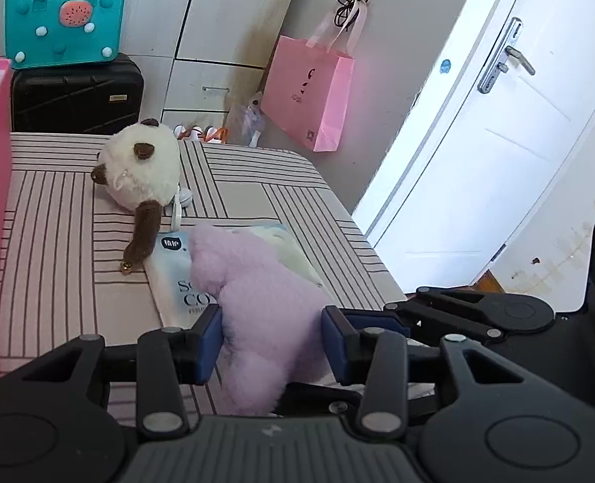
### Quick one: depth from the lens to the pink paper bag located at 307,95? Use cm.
Depth: 90.1 cm.

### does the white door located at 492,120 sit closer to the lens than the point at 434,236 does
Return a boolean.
True

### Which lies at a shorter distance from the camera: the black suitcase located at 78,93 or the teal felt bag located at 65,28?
The teal felt bag, by the look of it.

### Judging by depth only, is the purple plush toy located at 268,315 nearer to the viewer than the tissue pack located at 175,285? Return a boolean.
True

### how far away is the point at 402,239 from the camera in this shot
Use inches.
Its depth is about 42.7 in.

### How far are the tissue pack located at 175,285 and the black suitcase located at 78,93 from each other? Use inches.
About 28.7 in apart.

